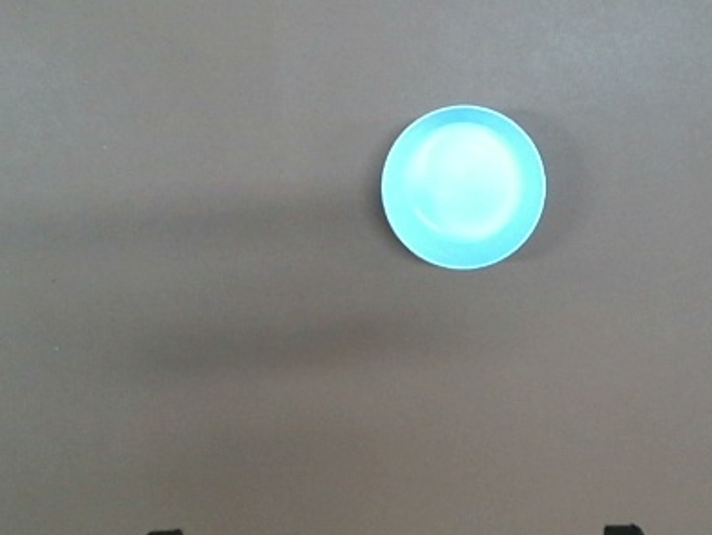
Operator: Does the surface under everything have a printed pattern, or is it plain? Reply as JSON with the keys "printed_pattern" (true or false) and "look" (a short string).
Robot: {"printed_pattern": false, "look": "plain grey-brown with soft, dark shadow bands"}
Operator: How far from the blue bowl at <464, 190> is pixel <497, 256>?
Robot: Approx. 0.063 m
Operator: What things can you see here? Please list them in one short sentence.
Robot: I can see a light blue bowl on a plain grey-brown surface, plus two small dark tips at the bottom edge that are probably the gripper's.
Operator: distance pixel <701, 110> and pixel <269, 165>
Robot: Approx. 0.340 m
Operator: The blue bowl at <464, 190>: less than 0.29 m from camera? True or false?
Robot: False
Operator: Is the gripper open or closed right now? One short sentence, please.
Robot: It looks open, as the two dark tips at the bottom edge are well apart.
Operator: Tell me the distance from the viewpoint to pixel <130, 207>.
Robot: Approx. 0.603 m
